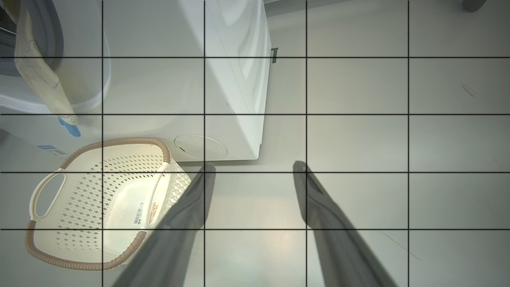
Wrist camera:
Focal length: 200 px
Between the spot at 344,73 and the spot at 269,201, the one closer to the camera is the spot at 269,201.
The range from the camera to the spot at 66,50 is 24.8 cm.
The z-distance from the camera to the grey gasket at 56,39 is 23.4 cm.
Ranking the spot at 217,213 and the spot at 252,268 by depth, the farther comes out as the spot at 217,213.
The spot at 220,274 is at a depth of 34.7 cm.
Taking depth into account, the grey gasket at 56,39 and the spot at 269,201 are 40.6 cm apart.
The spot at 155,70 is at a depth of 23.6 cm.
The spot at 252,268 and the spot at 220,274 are 6.1 cm apart.
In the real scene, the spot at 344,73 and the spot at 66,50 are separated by 55.8 cm, point to point.
